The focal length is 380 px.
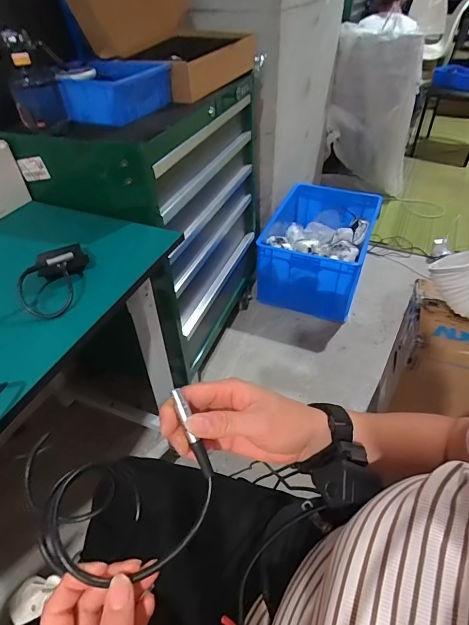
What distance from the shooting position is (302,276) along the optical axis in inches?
59.88

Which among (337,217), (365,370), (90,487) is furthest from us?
(337,217)

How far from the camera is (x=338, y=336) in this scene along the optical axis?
1524 mm

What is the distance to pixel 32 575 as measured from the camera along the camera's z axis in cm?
91.1

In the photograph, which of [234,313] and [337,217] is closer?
[234,313]

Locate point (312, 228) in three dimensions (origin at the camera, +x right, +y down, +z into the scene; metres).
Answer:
(0.390, -0.419, 1.882)

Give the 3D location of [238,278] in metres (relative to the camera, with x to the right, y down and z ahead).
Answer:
(0.017, -0.141, 1.575)

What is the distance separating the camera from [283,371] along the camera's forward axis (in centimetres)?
140.8

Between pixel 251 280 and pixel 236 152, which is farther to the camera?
pixel 251 280

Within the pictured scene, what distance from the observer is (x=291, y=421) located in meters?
0.309

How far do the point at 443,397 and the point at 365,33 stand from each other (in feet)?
6.671

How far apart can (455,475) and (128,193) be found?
2.420 feet

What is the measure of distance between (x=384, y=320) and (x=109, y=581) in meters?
1.525

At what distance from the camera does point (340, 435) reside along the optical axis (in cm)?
33.7

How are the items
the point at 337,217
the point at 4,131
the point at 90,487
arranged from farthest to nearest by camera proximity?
the point at 337,217, the point at 90,487, the point at 4,131

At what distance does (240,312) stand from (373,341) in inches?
22.53

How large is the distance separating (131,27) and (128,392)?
1276 mm

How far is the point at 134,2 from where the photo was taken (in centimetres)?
123.2

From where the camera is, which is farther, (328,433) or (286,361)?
(286,361)

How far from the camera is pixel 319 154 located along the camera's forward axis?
2.344 m

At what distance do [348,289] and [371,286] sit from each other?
400 mm

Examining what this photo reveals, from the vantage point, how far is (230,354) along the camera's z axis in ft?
4.957

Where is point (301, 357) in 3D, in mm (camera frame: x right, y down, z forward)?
(260, 174, 1461)
